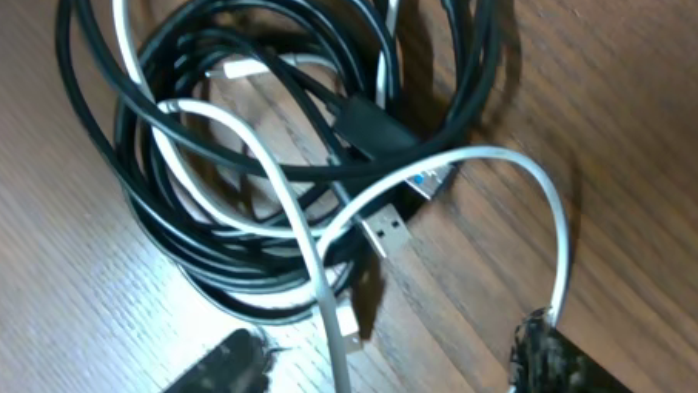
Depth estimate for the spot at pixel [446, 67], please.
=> About 16.8 cm.
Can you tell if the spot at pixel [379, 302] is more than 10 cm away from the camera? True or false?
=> True.
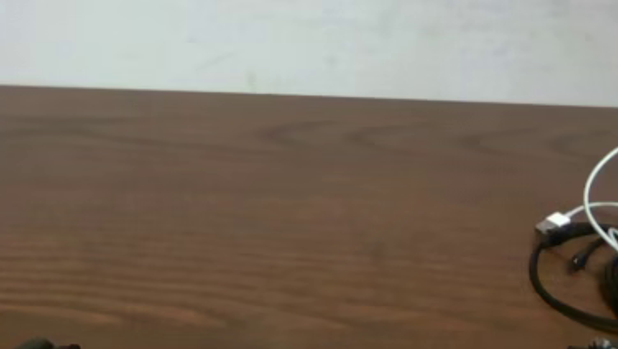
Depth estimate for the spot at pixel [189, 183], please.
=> About 45.2 cm.
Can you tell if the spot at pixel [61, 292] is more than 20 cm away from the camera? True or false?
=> True.
